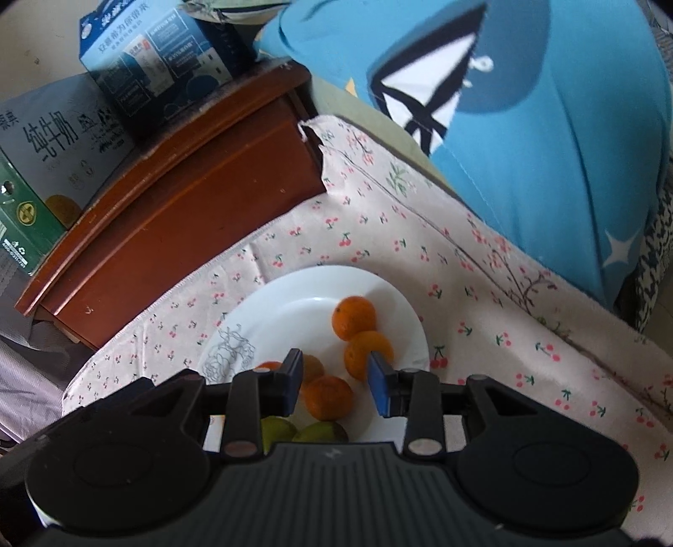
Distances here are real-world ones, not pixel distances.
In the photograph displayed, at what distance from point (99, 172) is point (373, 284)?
16.38 inches

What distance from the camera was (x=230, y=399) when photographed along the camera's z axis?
0.08 m

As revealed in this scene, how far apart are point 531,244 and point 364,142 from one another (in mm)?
156

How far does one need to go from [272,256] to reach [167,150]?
16.2 centimetres

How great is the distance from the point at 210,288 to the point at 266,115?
0.21 metres

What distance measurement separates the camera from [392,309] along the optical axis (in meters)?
0.23

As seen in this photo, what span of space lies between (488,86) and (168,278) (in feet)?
1.29

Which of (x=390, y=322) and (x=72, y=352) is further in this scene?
(x=72, y=352)

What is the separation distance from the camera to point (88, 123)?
13.00 inches

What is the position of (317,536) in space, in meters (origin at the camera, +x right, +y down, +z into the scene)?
(-0.002, 0.038, 0.036)

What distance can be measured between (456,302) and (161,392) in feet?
0.66

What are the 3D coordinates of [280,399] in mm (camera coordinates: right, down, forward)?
(-17, 37, 95)

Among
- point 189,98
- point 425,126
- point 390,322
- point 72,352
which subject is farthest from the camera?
point 72,352

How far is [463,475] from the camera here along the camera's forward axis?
0.05 meters

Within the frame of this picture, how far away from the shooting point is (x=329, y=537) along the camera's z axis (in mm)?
35

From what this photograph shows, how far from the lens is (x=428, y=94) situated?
0.12 meters

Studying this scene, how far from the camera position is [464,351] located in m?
0.20

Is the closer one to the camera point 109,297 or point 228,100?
point 228,100

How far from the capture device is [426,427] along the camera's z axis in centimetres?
6.5

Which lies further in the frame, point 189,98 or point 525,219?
point 189,98

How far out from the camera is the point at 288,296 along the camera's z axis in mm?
283

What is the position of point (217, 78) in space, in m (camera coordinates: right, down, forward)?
(-0.176, -0.315, 0.383)

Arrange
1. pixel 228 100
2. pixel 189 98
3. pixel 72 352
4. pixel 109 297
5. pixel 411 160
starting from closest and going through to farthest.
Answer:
pixel 411 160 → pixel 228 100 → pixel 109 297 → pixel 189 98 → pixel 72 352
